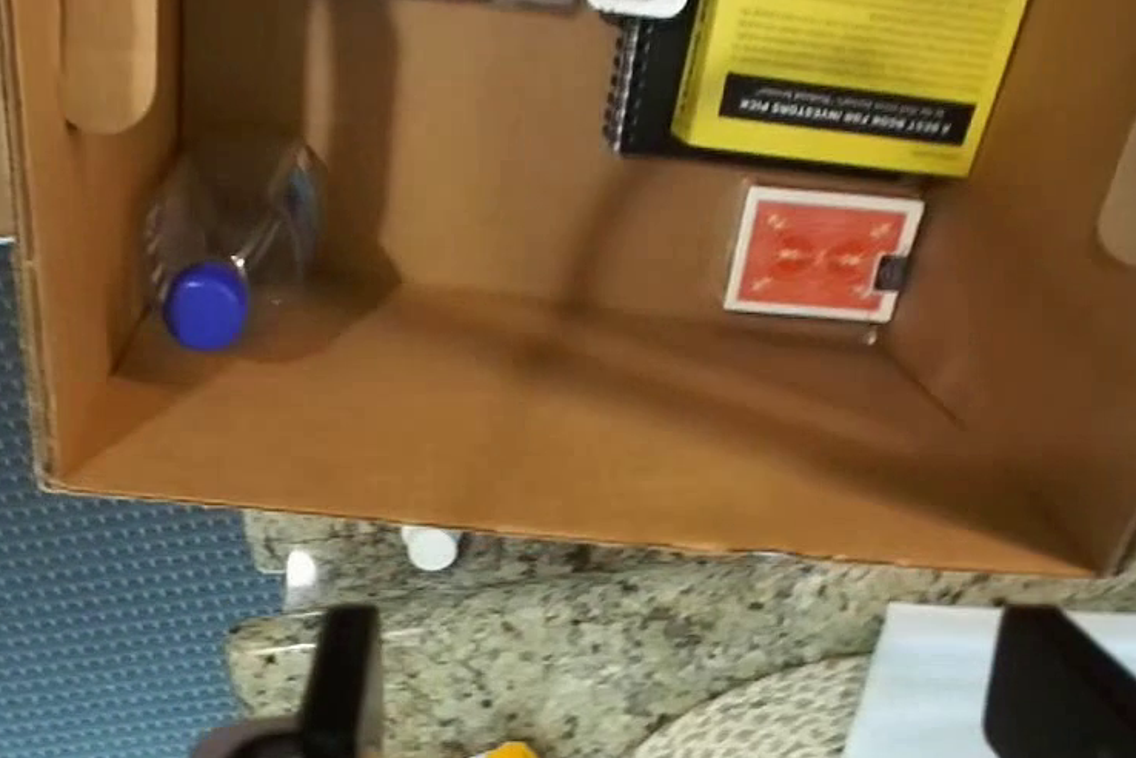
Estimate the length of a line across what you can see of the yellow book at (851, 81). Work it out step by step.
Physical size ≈ 14.7 cm
Edges: (682, 81), (1001, 81)
Size in pixels = 1001 − 682 = 319 px
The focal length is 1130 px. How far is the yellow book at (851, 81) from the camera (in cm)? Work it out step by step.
Distance from the camera = focal length × physical size / size in pixels = 1130 × 14.7 / 319 = 52.1 cm
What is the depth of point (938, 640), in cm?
59.8
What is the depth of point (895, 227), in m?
0.584
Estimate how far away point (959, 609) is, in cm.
59.1
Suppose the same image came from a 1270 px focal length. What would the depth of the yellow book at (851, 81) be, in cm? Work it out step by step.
Distance from the camera = focal length × physical size / size in pixels = 1270 × 14.7 / 319 = 58.5 cm
